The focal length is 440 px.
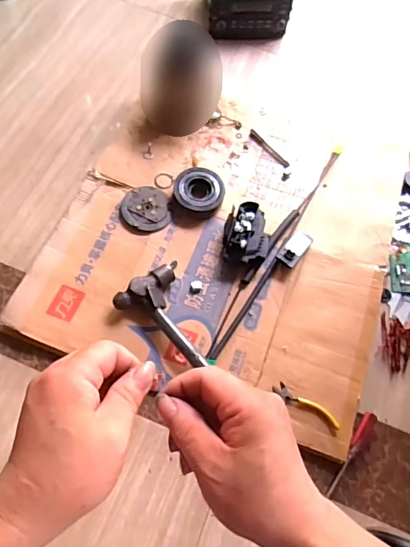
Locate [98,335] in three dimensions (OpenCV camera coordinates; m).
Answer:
(-0.187, 0.110, 0.765)

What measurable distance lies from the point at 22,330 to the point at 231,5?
92.1 centimetres

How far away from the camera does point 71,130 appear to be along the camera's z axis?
39.19 inches

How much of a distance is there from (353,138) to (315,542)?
3.121 ft

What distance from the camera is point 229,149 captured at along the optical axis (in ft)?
3.246

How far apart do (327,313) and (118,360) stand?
59.0 cm

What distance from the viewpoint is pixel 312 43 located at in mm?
1178

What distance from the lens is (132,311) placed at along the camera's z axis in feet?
2.553

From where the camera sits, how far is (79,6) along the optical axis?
121.4 cm

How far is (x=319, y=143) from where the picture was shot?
1.013 meters

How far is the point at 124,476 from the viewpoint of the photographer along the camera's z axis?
69.0 cm

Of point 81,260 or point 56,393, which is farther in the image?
point 81,260

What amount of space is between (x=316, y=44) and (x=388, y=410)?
952 millimetres

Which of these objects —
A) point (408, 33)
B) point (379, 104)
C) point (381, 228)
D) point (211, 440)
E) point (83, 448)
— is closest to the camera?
point (83, 448)

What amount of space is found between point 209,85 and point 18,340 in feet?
2.005

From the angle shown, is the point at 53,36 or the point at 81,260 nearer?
the point at 81,260

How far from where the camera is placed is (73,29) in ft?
3.869

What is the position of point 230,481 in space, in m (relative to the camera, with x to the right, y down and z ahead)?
(0.015, 0.122, 0.255)

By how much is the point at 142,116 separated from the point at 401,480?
35.71 inches

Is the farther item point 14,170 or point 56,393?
point 14,170

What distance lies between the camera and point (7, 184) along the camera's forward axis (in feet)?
3.025

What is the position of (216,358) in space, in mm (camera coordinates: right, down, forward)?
(21, 150, 772)

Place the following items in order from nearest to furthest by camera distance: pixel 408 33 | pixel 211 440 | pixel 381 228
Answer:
pixel 211 440 → pixel 381 228 → pixel 408 33
